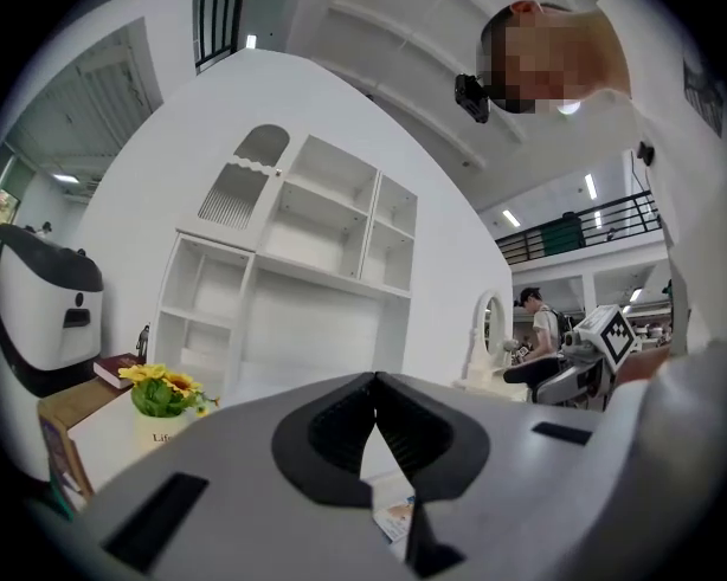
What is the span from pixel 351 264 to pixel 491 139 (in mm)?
5679

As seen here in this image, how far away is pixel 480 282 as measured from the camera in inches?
60.73

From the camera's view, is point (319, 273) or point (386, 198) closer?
point (319, 273)

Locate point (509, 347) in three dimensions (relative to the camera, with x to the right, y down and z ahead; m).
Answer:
(1.578, 0.629, 1.555)

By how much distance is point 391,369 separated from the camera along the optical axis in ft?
2.80

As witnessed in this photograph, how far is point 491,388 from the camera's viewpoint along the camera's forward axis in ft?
3.37

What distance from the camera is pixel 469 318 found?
55.28 inches

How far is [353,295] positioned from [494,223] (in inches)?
261.46

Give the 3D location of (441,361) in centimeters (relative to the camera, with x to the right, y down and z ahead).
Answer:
(57.1, 53.2, 120.9)

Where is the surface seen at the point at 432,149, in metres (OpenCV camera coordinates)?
(1.826, -3.783, 3.819)

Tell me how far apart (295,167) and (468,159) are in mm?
5462

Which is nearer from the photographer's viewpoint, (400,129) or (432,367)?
(432,367)

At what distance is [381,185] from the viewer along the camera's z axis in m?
0.93

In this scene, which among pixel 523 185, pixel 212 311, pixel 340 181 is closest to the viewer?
pixel 212 311

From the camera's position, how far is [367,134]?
117.1 centimetres

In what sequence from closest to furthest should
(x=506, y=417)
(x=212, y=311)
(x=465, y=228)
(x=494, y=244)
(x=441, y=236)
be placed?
(x=506, y=417), (x=212, y=311), (x=441, y=236), (x=465, y=228), (x=494, y=244)

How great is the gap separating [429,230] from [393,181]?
0.55 meters

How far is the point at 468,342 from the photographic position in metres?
1.37

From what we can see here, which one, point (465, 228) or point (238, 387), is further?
point (465, 228)

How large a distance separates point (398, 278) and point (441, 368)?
797 millimetres

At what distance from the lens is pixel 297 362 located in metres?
0.83

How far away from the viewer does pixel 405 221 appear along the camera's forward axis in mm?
1015

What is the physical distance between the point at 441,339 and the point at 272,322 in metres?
1.11
